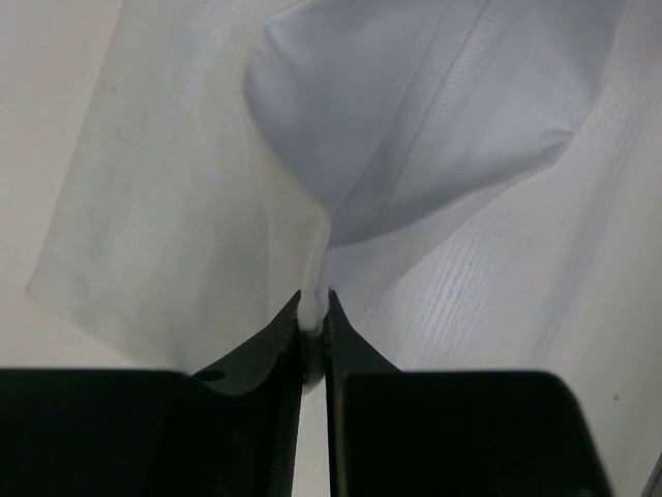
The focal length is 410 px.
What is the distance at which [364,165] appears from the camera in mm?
212

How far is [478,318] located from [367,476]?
22.0cm

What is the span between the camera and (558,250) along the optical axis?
0.230 m

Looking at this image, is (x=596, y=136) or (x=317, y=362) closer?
(x=317, y=362)

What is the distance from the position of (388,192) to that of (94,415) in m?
0.194

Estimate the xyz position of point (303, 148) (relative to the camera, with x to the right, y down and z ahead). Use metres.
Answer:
(-0.014, -0.053, 0.208)

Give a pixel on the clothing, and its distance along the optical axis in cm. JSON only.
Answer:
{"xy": [414, 124], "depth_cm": 21.1}

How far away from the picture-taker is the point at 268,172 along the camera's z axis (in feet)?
0.688

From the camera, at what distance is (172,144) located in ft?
0.681

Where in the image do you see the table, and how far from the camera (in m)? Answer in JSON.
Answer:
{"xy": [537, 311], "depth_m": 0.235}

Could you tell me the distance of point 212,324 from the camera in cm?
22.3

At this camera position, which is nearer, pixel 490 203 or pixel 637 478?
pixel 490 203

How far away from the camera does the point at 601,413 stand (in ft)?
0.811

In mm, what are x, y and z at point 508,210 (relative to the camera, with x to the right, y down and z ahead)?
(98, -23, 225)

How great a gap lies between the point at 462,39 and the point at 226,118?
128mm

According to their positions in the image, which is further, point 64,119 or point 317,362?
point 64,119

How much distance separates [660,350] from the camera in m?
0.244

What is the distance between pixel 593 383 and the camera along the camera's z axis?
9.60 inches

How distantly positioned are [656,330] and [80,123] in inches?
13.54
